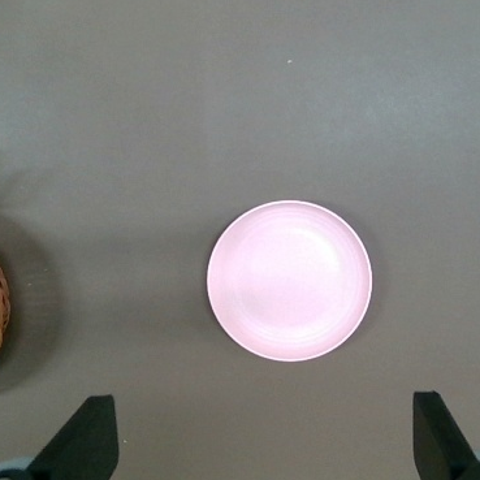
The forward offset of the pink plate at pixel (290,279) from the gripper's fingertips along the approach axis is 44 centimeters.
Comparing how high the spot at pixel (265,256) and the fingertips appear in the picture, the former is higher.
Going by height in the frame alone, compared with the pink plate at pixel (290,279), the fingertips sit lower.
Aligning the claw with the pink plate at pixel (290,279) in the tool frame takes 1 centimeter to the right and 6 centimeters down.
